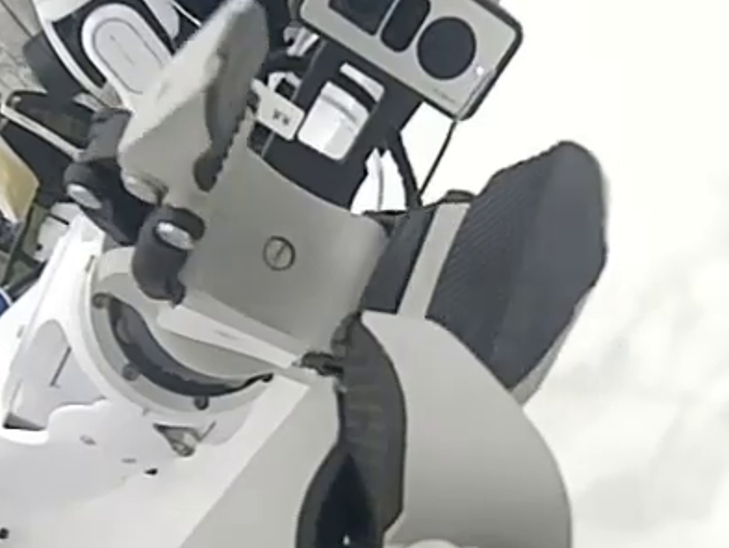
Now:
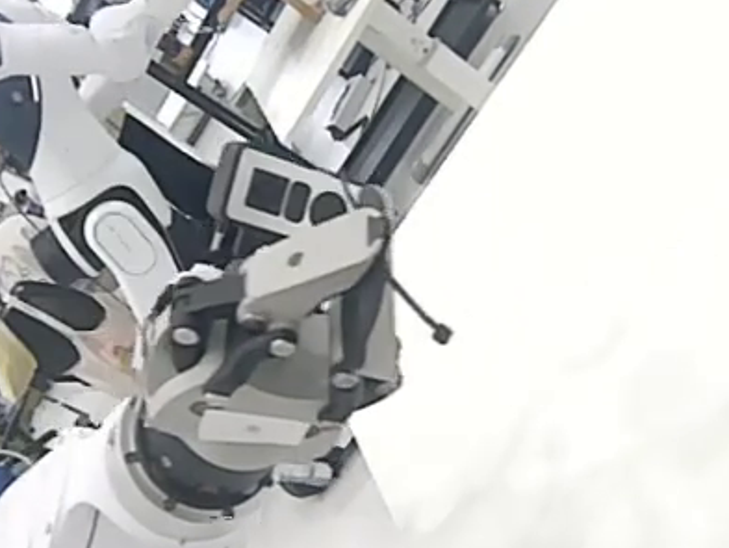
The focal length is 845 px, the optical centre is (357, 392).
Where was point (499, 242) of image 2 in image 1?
[575, 97]
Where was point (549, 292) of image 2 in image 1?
[639, 173]
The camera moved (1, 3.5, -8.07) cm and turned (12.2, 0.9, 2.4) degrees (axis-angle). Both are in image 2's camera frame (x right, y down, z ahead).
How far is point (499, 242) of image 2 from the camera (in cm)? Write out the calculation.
Match in image 1: (575, 97)
Lens distortion: small
With the camera's turn undone = (575, 97) rotated by (-12.2, -0.9, -2.4) degrees = (542, 280)
Shift in x = 542 - 499 = 43 px
Pixels from centre = 542 - 357 = 185 px
Depth = (focal length × move right - pixels from centre × move ahead) / shift = (845 × 1 - 185 × (-8.07)) / 43 = (845 - (-1492.95)) / 43 = 2337.95 / 43 = 54.4 cm
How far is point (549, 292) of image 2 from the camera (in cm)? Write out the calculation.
Match in image 1: (639, 173)
Lens distortion: small
With the camera's turn undone = (639, 173) rotated by (-12.2, -0.9, -2.4) degrees = (610, 347)
Shift in x = 610 - 549 = 61 px
Pixels from centre = 610 - 357 = 253 px
Depth = (focal length × move right - pixels from centre × move ahead) / shift = (845 × 1 - 253 × (-8.07)) / 61 = (845 - (-2041.71)) / 61 = 2886.71 / 61 = 47.3 cm
